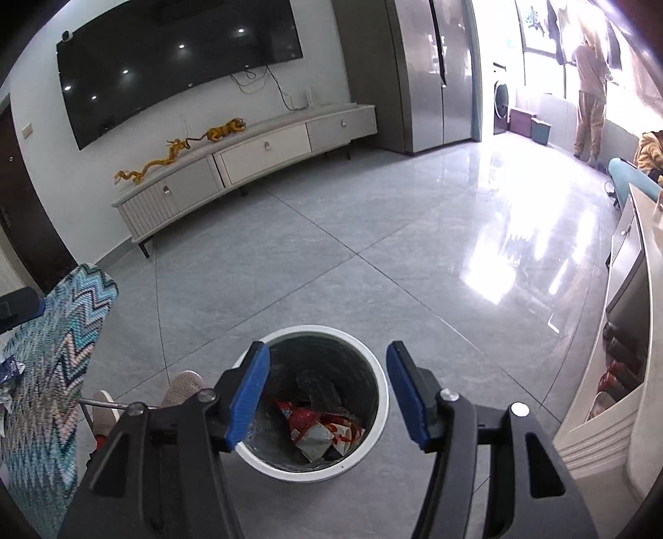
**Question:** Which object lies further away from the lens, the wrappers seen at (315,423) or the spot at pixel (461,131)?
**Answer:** Farther: the spot at pixel (461,131)

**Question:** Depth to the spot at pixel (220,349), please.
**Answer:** About 71.6 centimetres from the camera.

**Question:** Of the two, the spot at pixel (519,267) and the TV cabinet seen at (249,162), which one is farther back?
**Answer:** The TV cabinet seen at (249,162), it's more distant.

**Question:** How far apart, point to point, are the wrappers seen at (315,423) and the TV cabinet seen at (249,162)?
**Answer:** Around 137.7 centimetres, point to point.

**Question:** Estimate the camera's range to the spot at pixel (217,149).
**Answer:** That's 116.6 centimetres.

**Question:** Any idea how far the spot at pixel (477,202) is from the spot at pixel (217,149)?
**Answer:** I'd say 139.0 centimetres.

